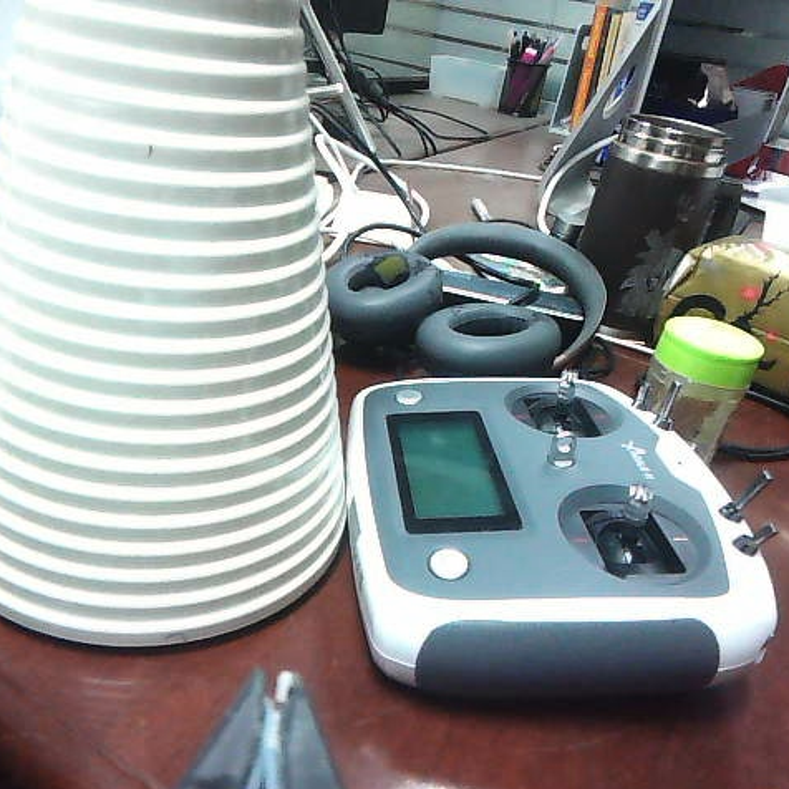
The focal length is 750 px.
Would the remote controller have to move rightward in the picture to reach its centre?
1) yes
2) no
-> 2
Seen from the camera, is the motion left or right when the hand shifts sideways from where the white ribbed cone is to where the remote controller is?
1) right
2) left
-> 1
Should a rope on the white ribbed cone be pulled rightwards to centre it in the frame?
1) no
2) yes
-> 2
